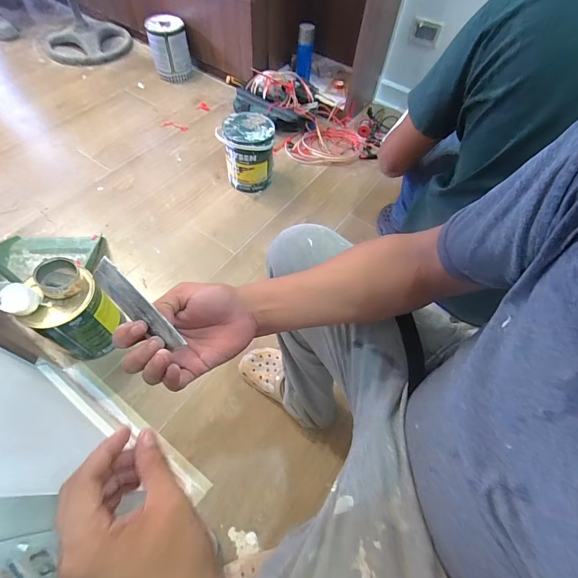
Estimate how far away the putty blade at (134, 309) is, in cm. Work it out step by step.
Opposite edges: (97, 265), (176, 349)
Physical size ≈ 10.8 cm
Size in pixels = √((176 − 97)² + (349 − 265)²) = 115 px
Focal length ≈ 330 px
Depth = focal length × physical size / size in pixels = 330 × 10.8 / 115 = 31.0 cm
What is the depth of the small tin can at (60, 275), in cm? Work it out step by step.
Opposite edges: (33, 278), (81, 278)
Physical size ≈ 10.6 cm
Size in pixels = 81 − 33 = 48 px
Depth = focal length × physical size / size in pixels = 330 × 10.6 / 48 = 72.9 cm
